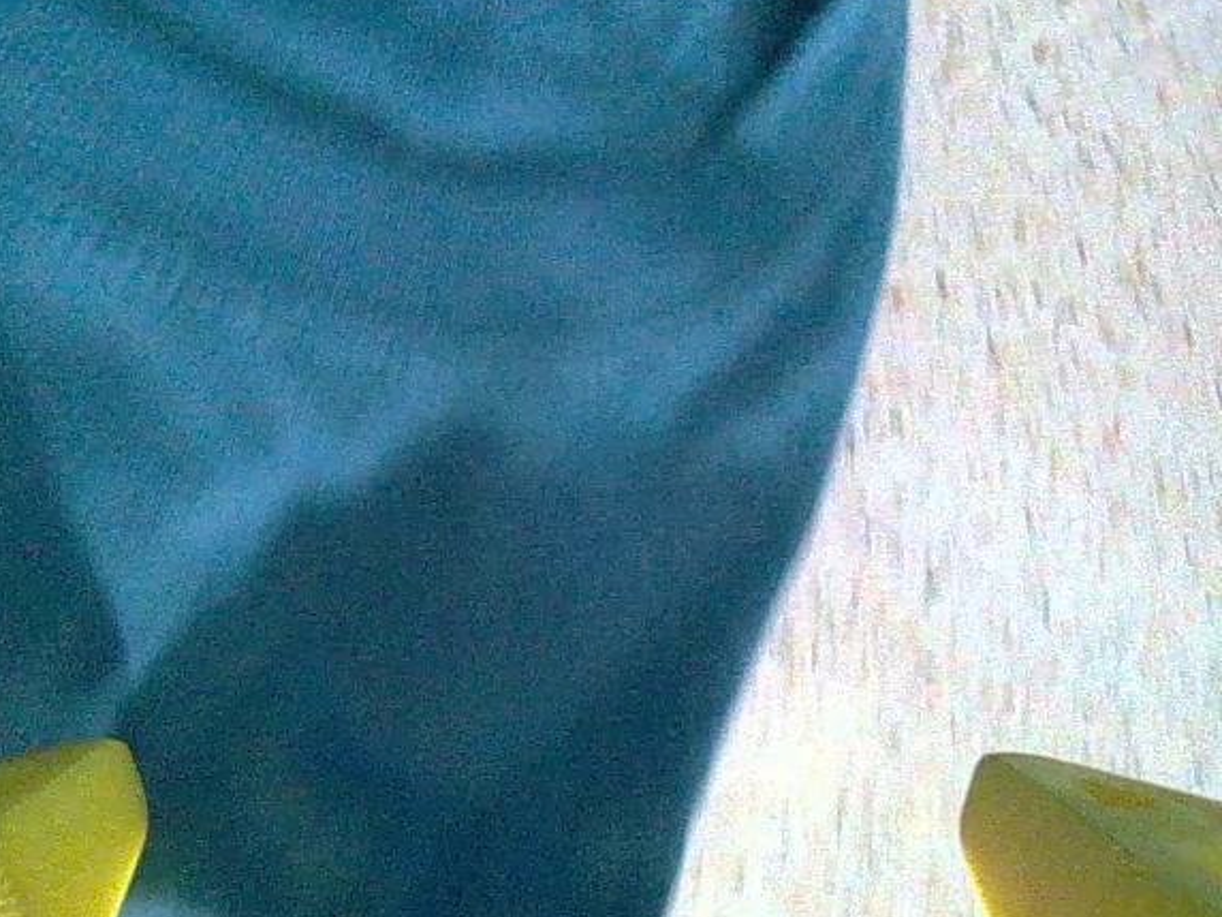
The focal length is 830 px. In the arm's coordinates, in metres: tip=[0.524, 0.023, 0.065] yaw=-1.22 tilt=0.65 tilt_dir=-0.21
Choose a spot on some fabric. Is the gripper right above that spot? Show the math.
Fabric: pixel (351, 586)
Going straight down, the gripper lands at: (444, 712)
Gap right in the image ~ -0.015 m
Gap up in the image ~ 0.020 m
Image right, in the arm's axes = (cos(yaw), sin(yaw)) = (cos(-1.22), sin(-1.22)) = (0.344, -0.939)
Image up, in the arm's axes = (-sin(yaw), cos(yaw)) = (0.939, 0.344)
Move = gap right * image right + gap up * image up = -0.015 * (0.344, -0.939) + 0.020 * (0.939, 0.344) = (0.014, 0.021) m
New position = tip + move = (0.524, 0.023) + (0.014, 0.021) = (0.538, 0.044) m
Distance to move = sqrt(0.014**2 + 0.021**2) = 0.025 m
Lined up (within 0.02 m)? 0.025 >= 0.02, so no
